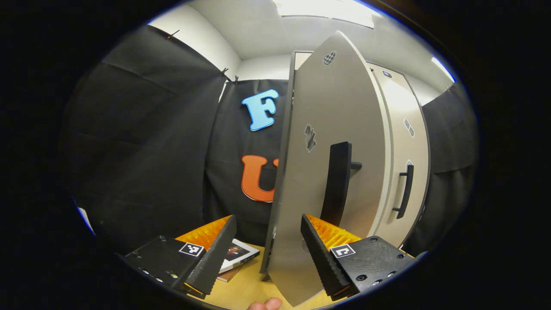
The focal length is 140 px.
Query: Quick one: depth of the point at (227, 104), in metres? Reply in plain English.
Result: The z-distance from the camera to the point at (227, 104) is 0.903 metres.
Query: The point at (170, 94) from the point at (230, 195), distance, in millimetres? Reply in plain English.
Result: The straight-line distance between the point at (170, 94) and the point at (230, 195) is 748 millimetres.
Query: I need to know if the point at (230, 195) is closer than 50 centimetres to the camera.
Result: no
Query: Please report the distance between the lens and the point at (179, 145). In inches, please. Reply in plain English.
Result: The point at (179, 145) sits 24.0 inches from the camera.
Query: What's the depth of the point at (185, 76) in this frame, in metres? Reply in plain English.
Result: The point at (185, 76) is at a depth of 0.532 metres.
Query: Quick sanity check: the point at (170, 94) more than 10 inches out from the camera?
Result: yes
